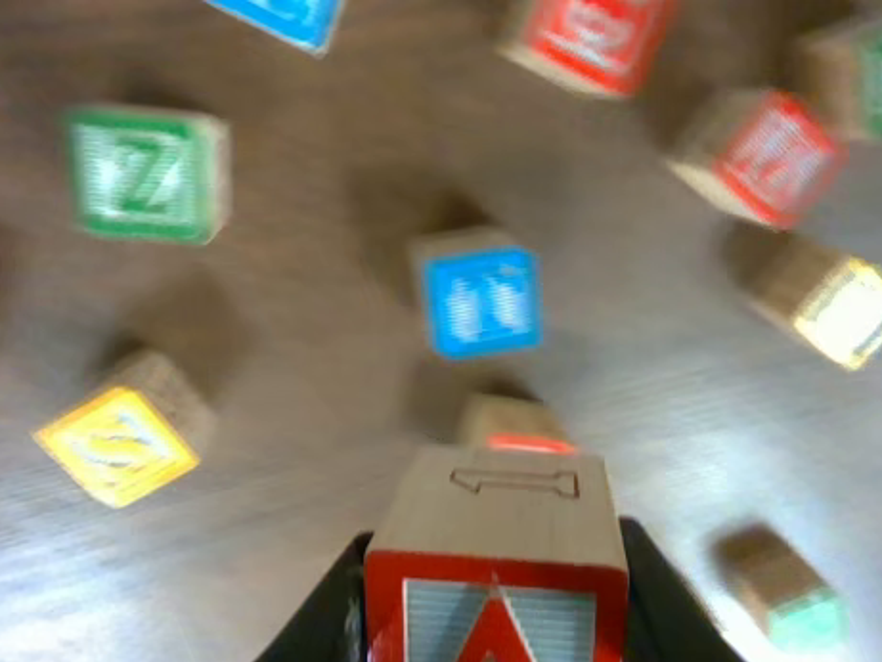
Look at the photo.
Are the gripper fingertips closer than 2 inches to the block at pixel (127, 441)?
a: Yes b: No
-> b: No
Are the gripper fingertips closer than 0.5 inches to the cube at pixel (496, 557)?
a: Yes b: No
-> b: No
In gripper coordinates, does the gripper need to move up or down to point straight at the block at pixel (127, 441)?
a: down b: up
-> a: down
